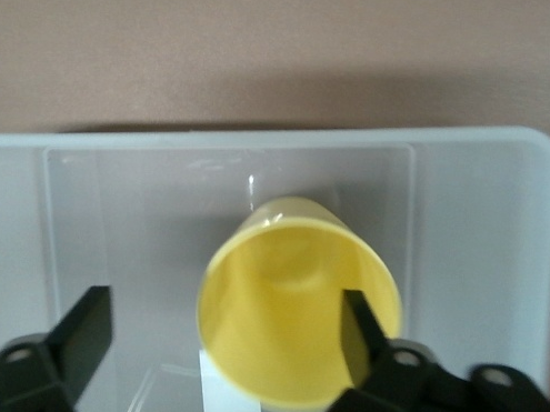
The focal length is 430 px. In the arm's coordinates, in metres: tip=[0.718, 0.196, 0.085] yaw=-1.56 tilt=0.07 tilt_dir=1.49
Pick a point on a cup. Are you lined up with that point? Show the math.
Cup: pixel (269, 300)
Going straight down, the gripper lands at: (245, 257)
Error right in the image ≈ 0.014 m
Error up in the image ≈ -0.023 m
Image right, in the arm's axes = (cos(yaw), sin(yaw)) = (cos(-1.56), sin(-1.56)) = (0.011, -1.000)
Image up, in the arm's axes = (-sin(yaw), cos(yaw)) = (1.000, 0.011)
Move = error right × image right + error up × image up = 0.014 × (0.011, -1.000) + (-0.023) × (1.000, 0.011) = (-0.023, -0.014) m
Goal = tip + move = (0.718, 0.196) + (-0.023, -0.014) = (0.695, 0.182) m
Length of the move = √((-0.023)² + (-0.014)²) = 0.027 m
Lined up (within 0.02 m)? 0.027 ≥ 0.02, so no
